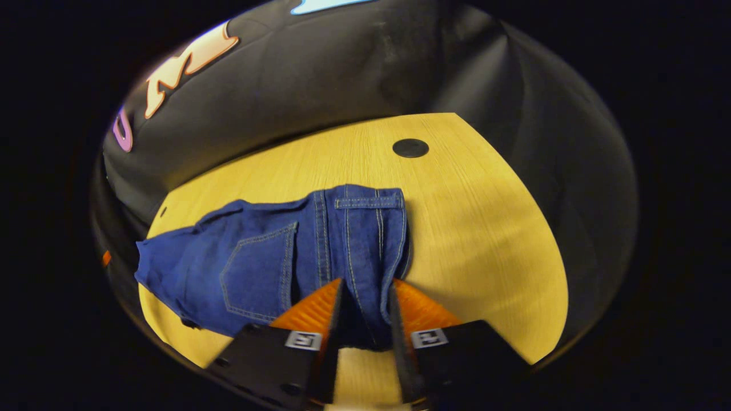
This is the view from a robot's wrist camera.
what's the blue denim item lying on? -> a light wooden tabletop
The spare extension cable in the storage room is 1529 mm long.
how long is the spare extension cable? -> 1529 mm
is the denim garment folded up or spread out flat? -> folded up
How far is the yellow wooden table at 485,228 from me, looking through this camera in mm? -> Around 171 mm.
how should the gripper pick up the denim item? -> Pinch several fabric layers together and lift slowly so it keeps its shape.
